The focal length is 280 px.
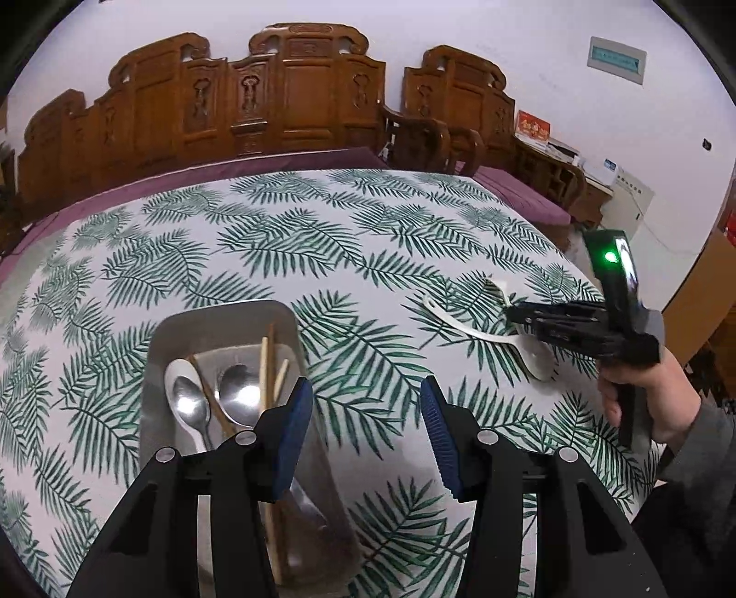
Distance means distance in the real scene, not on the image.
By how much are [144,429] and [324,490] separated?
132 millimetres

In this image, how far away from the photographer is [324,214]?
0.43m

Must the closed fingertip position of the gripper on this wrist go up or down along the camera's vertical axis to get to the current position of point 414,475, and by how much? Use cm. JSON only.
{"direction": "down", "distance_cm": 8.7}

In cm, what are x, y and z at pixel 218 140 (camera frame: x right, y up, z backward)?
(-63.5, 73.3, -91.2)

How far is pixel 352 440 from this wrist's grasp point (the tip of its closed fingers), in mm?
95

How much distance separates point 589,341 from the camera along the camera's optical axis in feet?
0.57

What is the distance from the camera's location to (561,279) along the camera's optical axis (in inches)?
16.14

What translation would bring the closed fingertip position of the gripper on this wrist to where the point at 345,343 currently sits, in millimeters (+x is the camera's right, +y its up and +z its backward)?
(-21, 6, -134)

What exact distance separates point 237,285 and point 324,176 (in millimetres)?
379

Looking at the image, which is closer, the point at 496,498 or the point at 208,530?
the point at 496,498

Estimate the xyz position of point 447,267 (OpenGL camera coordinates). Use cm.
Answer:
(10.9, 6.2, -37.4)

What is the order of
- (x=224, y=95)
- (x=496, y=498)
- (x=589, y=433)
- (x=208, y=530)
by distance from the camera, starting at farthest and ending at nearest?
(x=224, y=95) → (x=589, y=433) → (x=208, y=530) → (x=496, y=498)

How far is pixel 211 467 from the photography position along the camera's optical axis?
0.07 m

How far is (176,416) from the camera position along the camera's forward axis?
17.4 centimetres

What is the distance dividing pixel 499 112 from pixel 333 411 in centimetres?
171.4

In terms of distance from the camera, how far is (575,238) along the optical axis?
1.37 metres

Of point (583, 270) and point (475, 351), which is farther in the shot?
point (583, 270)

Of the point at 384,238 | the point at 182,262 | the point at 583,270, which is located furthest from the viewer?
the point at 583,270

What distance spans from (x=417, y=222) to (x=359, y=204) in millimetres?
110

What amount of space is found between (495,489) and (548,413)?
240 mm

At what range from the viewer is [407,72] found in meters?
0.98

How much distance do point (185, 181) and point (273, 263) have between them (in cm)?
83.3

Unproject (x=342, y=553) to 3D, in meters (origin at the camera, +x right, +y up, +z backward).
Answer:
(-0.017, -0.162, -0.139)

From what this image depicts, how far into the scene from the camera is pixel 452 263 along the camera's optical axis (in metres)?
0.38

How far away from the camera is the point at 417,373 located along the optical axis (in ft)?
0.82

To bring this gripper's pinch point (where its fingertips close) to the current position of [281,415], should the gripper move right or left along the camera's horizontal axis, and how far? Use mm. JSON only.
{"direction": "left", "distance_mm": 30}

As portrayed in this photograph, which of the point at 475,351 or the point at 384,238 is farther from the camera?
the point at 384,238
